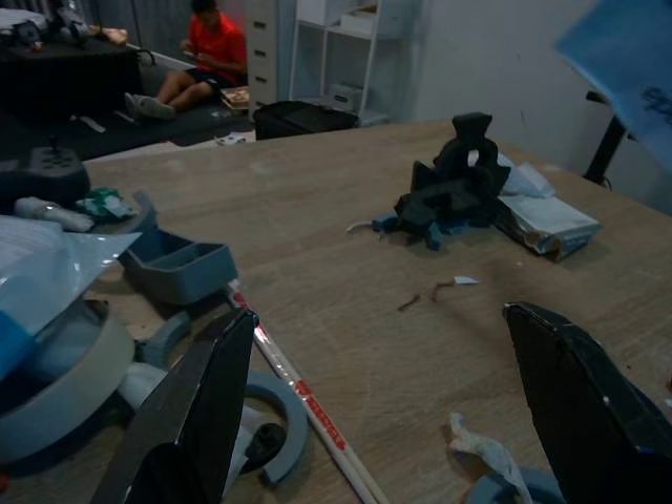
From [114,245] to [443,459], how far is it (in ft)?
0.716

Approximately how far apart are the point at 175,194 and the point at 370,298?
24.1cm

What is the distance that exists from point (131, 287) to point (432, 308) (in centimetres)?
22.5

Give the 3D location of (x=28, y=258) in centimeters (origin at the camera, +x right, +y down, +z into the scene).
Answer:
(-16.4, 0.2, 22.3)

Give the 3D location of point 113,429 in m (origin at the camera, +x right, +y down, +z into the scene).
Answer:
(-0.119, 0.092, 0.223)

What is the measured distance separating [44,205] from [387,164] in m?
0.368

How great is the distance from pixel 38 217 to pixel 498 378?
0.387 metres

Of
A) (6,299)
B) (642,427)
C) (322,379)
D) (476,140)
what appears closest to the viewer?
(642,427)

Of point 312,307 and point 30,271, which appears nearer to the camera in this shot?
point 30,271

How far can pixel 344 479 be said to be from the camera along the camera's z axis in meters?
0.214

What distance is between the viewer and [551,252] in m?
0.395

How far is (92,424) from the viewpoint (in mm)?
225

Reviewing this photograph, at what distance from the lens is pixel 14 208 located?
0.371 m

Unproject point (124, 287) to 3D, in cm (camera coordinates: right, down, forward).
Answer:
(-16.1, 2.5, 31.6)

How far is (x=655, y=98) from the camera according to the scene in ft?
0.664

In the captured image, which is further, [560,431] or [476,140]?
[476,140]

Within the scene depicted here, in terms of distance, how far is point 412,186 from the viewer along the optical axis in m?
0.442

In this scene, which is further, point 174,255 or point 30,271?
point 174,255

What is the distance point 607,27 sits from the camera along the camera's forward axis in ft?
0.707

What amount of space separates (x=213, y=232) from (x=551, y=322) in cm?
33.7

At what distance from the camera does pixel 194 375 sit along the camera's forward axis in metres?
0.077

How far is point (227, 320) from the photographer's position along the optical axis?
0.095m

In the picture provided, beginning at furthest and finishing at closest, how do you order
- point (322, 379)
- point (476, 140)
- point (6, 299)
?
point (476, 140) → point (322, 379) → point (6, 299)
